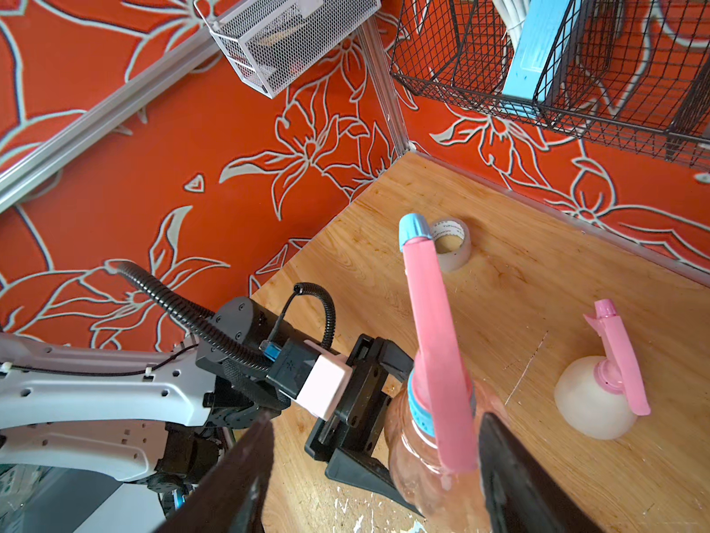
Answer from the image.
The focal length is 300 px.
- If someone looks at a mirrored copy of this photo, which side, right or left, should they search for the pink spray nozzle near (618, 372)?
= left
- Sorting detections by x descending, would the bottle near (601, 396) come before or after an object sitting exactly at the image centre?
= before
